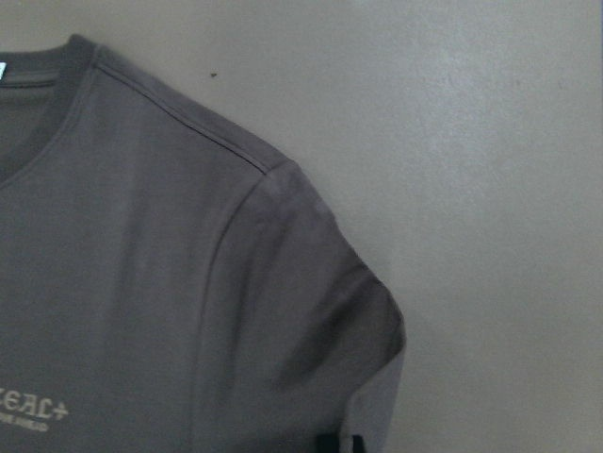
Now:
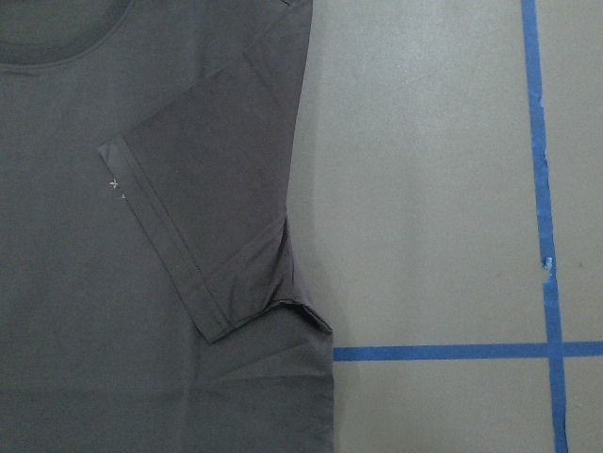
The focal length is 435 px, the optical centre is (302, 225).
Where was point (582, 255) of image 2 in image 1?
out of view
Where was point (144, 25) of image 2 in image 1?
[68, 170]
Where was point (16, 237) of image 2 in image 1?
out of view
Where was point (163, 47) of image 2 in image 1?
[86, 205]
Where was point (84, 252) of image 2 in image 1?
out of view
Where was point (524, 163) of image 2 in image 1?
out of view
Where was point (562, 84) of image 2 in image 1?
out of view
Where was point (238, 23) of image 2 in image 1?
[193, 187]
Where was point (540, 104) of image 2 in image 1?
out of view
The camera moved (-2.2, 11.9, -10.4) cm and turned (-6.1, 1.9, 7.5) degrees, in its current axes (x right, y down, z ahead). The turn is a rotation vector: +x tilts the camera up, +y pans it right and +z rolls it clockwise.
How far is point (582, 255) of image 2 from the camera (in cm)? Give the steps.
In image 1: out of view, so can't triangulate
Depth by eye ~ 30.1 cm
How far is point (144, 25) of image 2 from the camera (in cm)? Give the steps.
In image 1: (68, 170)
Lens distortion: small
Without the rotation = (68, 170) rotated by (6.1, -1.9, -7.5) degrees = (37, 154)
Disparity in y = 154 - 25 = 129 px
Pixels from centre = 154 - 225 = -71 px
Depth = (focal length * move down - pixels from centre * move ahead) / disparity = (435 * 11.9 - (-71) * (-10.4)) / 129 = (5176.5 - 738.4) / 129 = 4438.1 / 129 = 34.4 cm
